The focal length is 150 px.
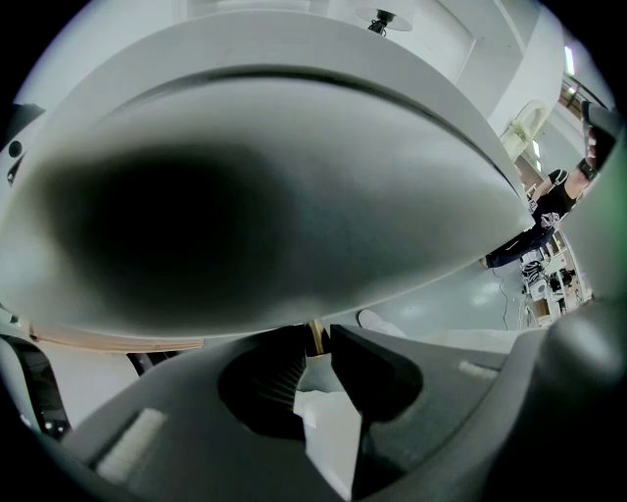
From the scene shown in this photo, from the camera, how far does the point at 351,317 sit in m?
0.76
